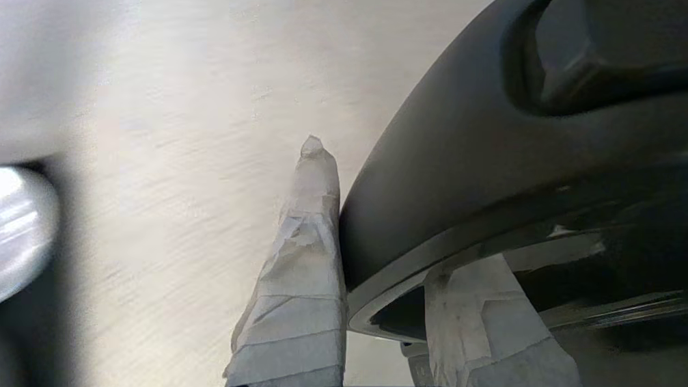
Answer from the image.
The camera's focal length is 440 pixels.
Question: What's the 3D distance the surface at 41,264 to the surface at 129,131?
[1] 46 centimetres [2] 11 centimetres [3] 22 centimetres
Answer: 2

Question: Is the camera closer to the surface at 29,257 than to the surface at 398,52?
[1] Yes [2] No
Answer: 1

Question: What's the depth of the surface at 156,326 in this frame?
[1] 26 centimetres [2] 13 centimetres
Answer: 1

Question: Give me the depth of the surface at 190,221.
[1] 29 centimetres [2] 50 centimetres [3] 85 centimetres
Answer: 1

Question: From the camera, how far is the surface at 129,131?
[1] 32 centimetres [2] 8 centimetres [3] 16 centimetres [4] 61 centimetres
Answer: 1

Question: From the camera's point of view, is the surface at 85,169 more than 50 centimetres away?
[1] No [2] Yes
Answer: 1

